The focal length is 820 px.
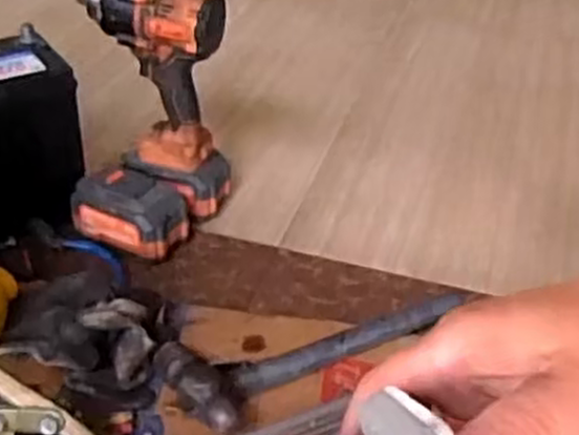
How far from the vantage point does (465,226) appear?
106.3 cm

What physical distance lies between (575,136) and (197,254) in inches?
25.00

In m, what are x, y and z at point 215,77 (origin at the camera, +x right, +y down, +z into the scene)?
(-0.120, -0.227, 1.337)

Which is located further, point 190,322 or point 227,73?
point 227,73

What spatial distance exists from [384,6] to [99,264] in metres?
0.96

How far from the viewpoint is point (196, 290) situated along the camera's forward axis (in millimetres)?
916

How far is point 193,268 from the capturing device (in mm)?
949

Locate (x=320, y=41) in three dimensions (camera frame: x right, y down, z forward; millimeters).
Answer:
(55, -316, 1499)

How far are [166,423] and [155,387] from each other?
0.06m

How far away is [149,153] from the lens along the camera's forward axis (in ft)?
3.28

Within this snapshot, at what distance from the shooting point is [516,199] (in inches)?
44.61

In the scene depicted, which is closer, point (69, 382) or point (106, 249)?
point (69, 382)

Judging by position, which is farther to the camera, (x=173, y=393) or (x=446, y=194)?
(x=446, y=194)

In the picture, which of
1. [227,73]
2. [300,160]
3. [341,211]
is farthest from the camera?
[227,73]

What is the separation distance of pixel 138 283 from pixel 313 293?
19.6 cm

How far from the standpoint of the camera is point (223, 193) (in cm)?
104.8

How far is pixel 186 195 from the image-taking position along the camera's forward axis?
1011 millimetres

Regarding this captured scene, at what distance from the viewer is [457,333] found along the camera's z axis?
279mm

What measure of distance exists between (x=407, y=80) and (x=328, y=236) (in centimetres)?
48.7

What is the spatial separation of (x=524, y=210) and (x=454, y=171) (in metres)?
0.11

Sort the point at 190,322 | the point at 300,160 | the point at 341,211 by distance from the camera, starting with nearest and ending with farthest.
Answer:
the point at 190,322 < the point at 341,211 < the point at 300,160

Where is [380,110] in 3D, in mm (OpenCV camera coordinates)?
(141, -166, 1299)

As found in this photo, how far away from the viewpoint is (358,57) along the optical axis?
57.38 inches
